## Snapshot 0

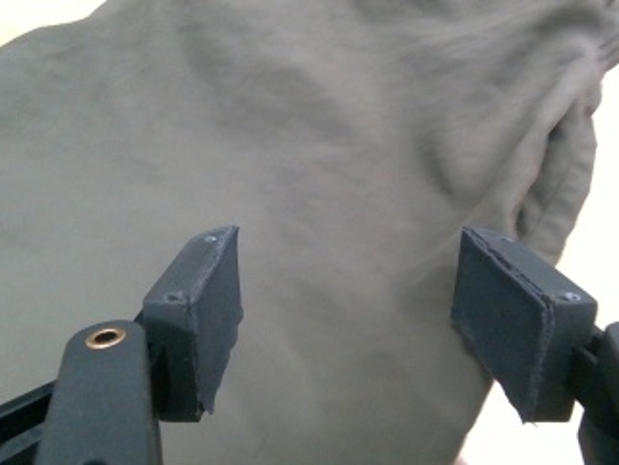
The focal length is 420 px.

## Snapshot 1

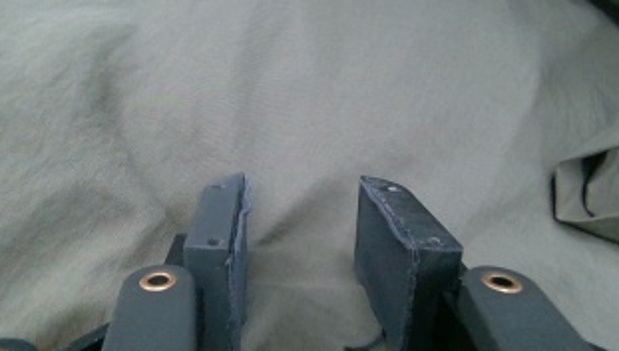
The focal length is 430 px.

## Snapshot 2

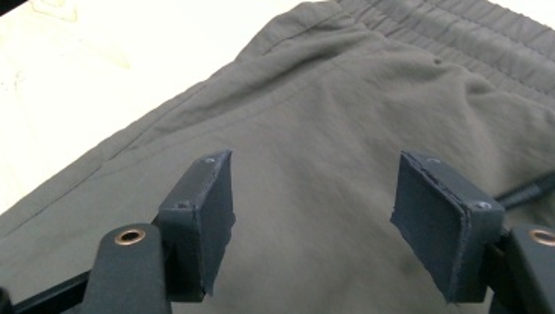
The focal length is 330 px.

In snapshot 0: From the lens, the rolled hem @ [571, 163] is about 4 inches away.
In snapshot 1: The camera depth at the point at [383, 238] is 3 inches.
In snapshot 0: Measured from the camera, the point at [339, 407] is 4 inches away.
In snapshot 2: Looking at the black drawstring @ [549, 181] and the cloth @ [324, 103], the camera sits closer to the black drawstring.
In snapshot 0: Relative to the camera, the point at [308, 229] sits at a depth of 5 inches.
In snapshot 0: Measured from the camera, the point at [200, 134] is 6 inches away.
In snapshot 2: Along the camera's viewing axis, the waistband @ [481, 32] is 7 inches out.
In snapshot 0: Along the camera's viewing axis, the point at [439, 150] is 5 inches out.
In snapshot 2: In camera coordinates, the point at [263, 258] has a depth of 5 inches.
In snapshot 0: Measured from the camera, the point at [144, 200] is 5 inches away.
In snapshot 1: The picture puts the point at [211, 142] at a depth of 4 inches.
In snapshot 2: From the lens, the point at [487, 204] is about 3 inches away.
